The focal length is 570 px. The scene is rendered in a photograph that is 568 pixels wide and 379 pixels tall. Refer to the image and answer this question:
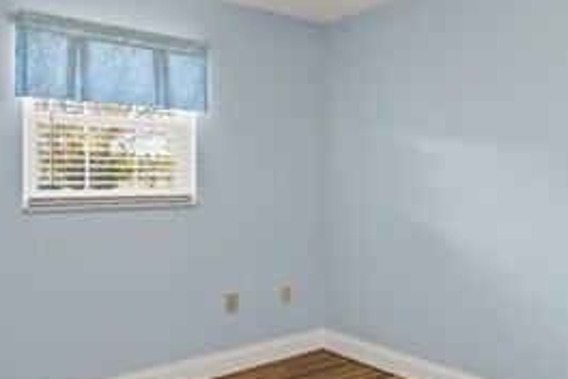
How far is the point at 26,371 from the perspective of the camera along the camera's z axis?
9.84 ft

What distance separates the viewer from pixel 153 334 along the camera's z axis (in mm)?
3368

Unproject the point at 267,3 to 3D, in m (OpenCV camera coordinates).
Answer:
(-0.09, -1.21, 3.66)

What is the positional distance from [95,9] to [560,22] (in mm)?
2419

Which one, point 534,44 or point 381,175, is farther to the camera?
point 381,175

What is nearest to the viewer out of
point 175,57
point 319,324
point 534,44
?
point 534,44

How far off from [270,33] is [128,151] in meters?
1.26

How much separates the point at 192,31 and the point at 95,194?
3.71 ft

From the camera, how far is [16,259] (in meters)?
2.97

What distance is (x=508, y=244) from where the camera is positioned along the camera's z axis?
9.43ft

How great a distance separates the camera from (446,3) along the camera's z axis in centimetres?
320

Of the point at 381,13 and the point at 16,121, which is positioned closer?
the point at 16,121

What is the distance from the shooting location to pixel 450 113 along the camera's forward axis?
10.5 ft

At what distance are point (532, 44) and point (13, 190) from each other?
2.70 metres

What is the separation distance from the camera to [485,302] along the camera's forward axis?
9.84 ft

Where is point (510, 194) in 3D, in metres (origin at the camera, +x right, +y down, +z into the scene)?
(1.20, 0.03, 2.86)

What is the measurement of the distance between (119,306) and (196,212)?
2.28 feet

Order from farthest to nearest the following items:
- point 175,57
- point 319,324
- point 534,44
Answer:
point 319,324
point 175,57
point 534,44

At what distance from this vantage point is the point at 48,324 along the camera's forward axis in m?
3.06

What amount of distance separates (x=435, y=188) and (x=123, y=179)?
1803mm

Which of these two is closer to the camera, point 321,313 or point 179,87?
point 179,87

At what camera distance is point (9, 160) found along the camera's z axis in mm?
2949

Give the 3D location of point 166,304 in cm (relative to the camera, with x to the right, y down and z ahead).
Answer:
(-67, 67, 342)
